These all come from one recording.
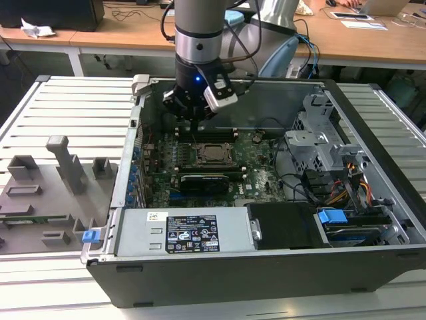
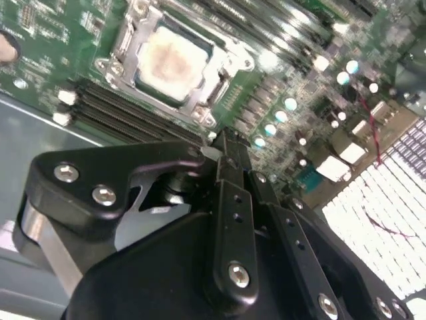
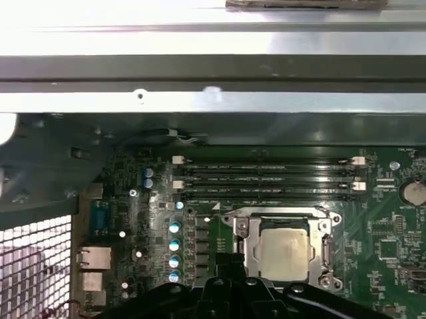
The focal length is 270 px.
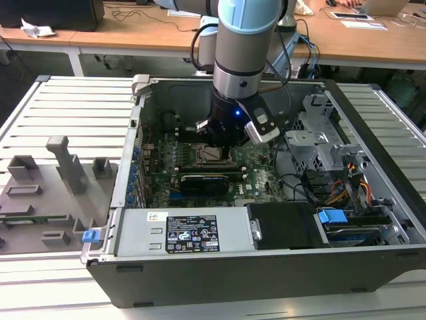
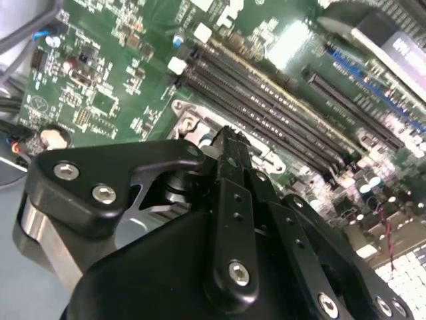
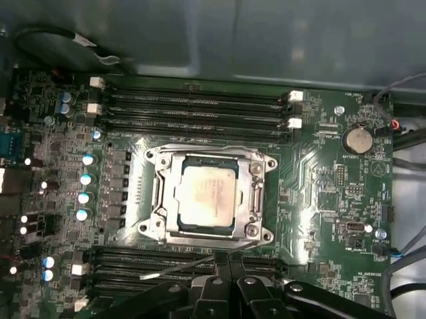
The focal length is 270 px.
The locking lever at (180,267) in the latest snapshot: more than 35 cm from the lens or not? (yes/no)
No
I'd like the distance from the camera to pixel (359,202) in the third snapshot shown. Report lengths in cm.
22.7 cm
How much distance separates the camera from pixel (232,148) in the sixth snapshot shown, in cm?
20.3 cm
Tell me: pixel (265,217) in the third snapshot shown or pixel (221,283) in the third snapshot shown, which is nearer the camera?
Pixel (221,283) in the third snapshot shown
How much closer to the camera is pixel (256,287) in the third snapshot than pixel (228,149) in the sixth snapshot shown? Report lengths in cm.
9.5 cm
